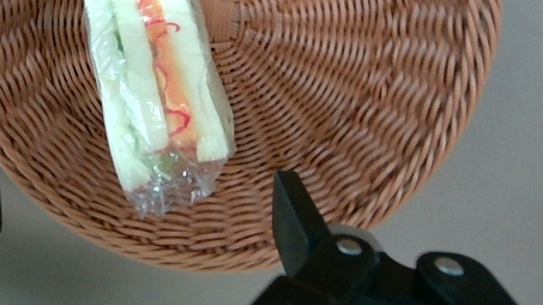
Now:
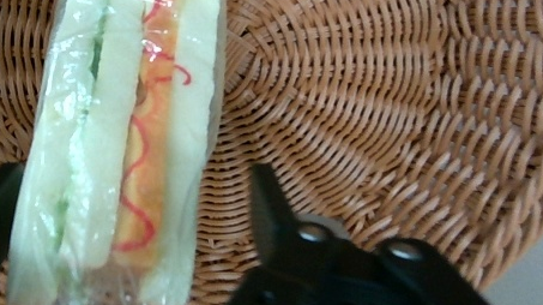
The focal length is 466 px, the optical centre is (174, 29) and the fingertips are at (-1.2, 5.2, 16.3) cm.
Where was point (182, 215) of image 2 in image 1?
[202, 101]
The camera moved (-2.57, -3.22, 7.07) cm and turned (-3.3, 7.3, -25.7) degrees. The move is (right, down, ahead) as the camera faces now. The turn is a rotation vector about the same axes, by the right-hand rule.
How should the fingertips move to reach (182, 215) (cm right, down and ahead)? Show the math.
Same point in image 1: (202, 101)
Lens distortion: small
Without the rotation = (202, 101) rotated by (3.3, -7.3, 25.7) degrees = (116, 67)
Parallax in y = 67 - 215 = -148 px
Pixels from centre = 67 - 29 = 38 px
Depth = (focal length × move down - pixels from centre × move ahead) / parallax = (466 × (-3.22) - 38 × 7.07) / (-148) = (-1500.52 - 268.66) / (-148) = -1769.18 / (-148) = 12.0 cm
Right of the camera = (x - centre x) × depth / focal length = (182 - 174) × 12.0 / 466 = 0.2 cm
Down from the camera = (y - centre y) × depth / focal length = (215 - 29) × 12.0 / 466 = 4.8 cm
Offset = (right, down, depth) - fingertips = (0.2, 4.8, 12.0) - (-1.2, 5.2, 16.3) = (1.4, -0.4, -4.3) cm
Would closing now pinch that exact spot? maybe
